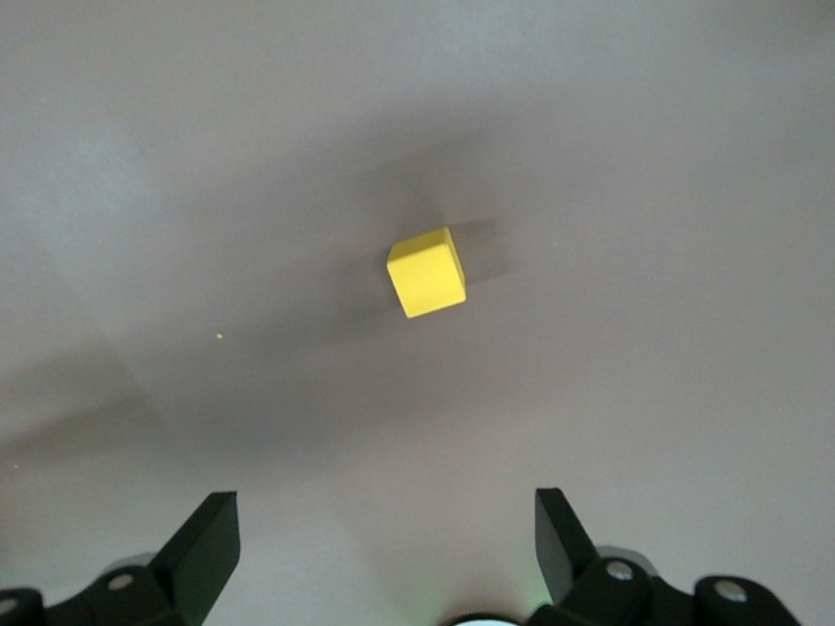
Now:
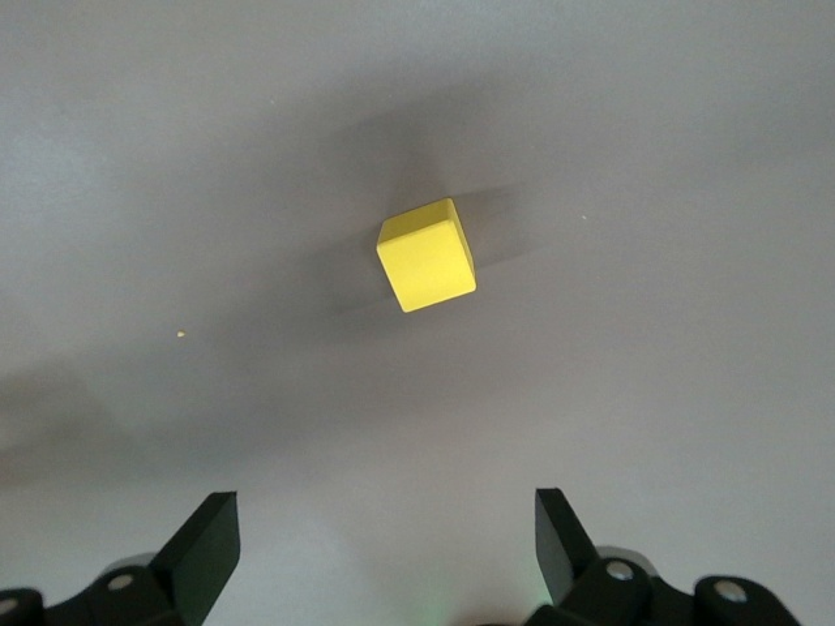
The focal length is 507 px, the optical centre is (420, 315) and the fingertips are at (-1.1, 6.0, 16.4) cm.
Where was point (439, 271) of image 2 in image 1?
[436, 284]
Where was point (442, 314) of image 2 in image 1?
[440, 321]
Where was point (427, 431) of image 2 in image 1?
[426, 426]
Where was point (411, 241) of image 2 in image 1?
[415, 260]
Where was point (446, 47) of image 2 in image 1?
[446, 106]
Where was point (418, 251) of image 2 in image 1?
[420, 267]
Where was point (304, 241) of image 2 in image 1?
[327, 259]
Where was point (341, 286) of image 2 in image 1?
[356, 297]
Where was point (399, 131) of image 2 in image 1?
[407, 172]
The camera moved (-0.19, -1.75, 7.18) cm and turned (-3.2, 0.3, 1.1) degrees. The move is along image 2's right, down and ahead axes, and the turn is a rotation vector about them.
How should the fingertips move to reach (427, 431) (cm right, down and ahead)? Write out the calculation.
Same point in image 1: (426, 426)
Lens distortion: small
Without the rotation = (426, 426) rotated by (3.2, -0.3, -1.1) degrees = (425, 397)
Disparity in y = 397 - 431 = -34 px
Pixels from centre = 397 - 315 = 82 px
Depth = (focal length * move down - pixels from centre * move ahead) / disparity = (507 * (-1.75) - 82 * 7.18) / (-34) = (-887.25 - 588.76) / (-34) = -1476.01 / (-34) = 43.4 cm
Right of the camera = (x - centre x) * depth / focal length = (427 - 420) * 43.4 / 507 = 0.6 cm
Down from the camera = (y - centre y) * depth / focal length = (431 - 315) * 43.4 / 507 = 9.9 cm
From the fingertips = (right, down, depth) - fingertips = (0.6, 9.9, 43.4) - (-1.1, 6.0, 16.4) = (1.7, 3.9, 27.0) cm
Between the fingers? no
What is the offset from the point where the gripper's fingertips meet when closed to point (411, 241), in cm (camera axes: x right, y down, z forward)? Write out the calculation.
Same point in image 1: (415, 260)
Lens distortion: small
Without the rotation = (415, 260) rotated by (3.2, -0.3, -1.1) degrees = (411, 231)
Disparity in y = 231 - 241 = -10 px
Pixels from centre = 231 - 315 = -84 px
Depth = (focal length * move down - pixels from centre * move ahead) / disparity = (507 * (-1.75) - (-84) * 7.18) / (-10) = (-887.25 - (-603.12)) / (-10) = -284.13 / (-10) = 28.4 cm
Right of the camera = (x - centre x) * depth / focal length = (411 - 420) * 28.4 / 507 = -0.5 cm
Down from the camera = (y - centre y) * depth / focal length = (241 - 315) * 28.4 / 507 = -4.1 cm
From the fingertips = (right, down, depth) - fingertips = (-0.5, -4.1, 28.4) - (-1.1, 6.0, 16.4) = (0.6, -10.1, 12.0) cm
Between the fingers? no
